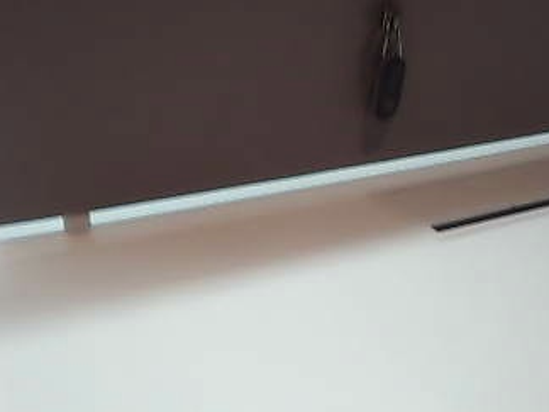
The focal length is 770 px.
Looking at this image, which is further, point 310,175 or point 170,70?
point 310,175

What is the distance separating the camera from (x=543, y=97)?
3.082 ft

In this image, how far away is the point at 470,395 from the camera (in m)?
0.534

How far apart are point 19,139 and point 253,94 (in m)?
0.214

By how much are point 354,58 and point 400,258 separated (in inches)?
8.22

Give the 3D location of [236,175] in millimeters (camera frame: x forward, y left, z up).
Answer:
(764, 38, 30)

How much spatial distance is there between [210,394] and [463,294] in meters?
0.254

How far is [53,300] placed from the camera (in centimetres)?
60.3

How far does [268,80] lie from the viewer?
73.2cm

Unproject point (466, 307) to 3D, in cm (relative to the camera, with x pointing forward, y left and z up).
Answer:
(63.6, -16.1, -8.5)

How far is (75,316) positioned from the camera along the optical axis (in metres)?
0.587

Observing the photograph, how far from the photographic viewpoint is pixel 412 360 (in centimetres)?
56.7

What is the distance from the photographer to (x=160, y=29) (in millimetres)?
654

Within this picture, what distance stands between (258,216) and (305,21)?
0.622 ft

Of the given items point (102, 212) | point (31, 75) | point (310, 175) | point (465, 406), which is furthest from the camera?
point (310, 175)

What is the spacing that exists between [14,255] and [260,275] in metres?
0.209

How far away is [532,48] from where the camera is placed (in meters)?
0.891

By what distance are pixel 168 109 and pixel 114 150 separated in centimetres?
6.0

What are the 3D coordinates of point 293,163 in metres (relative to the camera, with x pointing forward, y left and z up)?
(0.793, -0.020, 0.043)

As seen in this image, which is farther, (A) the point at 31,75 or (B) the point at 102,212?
(B) the point at 102,212

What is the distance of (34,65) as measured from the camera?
615 millimetres

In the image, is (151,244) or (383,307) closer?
(383,307)

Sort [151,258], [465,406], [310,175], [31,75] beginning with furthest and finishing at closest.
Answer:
[310,175]
[151,258]
[31,75]
[465,406]
